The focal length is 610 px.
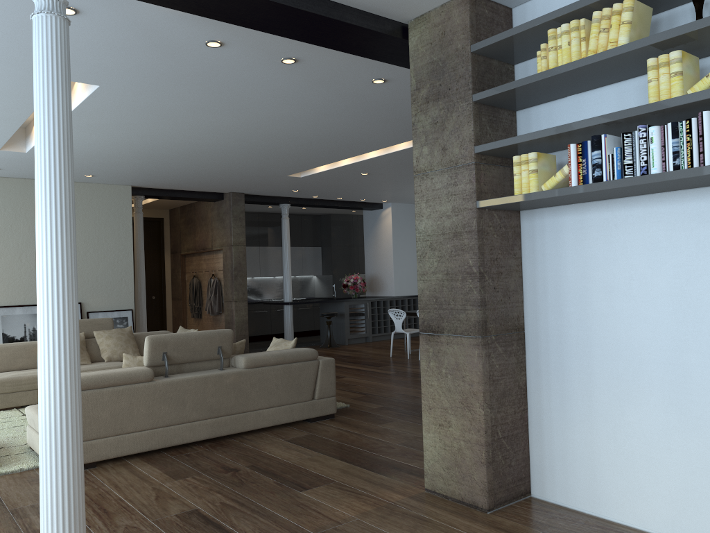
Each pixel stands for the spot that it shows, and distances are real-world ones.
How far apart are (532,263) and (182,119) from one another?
12.9ft

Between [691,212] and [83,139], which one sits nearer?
[691,212]

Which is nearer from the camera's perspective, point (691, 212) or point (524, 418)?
point (691, 212)

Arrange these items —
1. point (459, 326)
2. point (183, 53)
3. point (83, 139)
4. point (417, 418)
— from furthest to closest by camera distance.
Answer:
point (83, 139) → point (417, 418) → point (183, 53) → point (459, 326)

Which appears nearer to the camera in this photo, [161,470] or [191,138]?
[161,470]

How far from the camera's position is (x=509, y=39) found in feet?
11.1

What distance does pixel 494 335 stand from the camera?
141 inches

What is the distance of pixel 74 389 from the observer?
2778 millimetres

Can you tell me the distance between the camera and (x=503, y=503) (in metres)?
3.58

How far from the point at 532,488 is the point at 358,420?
241 cm

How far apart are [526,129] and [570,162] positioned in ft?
2.30

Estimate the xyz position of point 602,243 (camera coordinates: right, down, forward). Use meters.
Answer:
(1.35, -0.13, 3.36)

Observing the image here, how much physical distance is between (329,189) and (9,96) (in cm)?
654

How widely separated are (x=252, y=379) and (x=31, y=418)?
5.90 ft

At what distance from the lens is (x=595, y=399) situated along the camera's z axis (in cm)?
341

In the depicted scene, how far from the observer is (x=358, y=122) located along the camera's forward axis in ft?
21.2

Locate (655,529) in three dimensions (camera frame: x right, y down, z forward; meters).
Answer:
(1.54, 1.35, 3.15)

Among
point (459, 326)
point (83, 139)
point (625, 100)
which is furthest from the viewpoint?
point (83, 139)

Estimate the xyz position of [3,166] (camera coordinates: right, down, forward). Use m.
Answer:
(-4.63, -1.32, 8.11)

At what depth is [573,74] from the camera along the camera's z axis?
3119 millimetres

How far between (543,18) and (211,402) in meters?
3.87

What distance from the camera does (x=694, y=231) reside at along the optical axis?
2.98m

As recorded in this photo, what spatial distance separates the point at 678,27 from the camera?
2641 millimetres
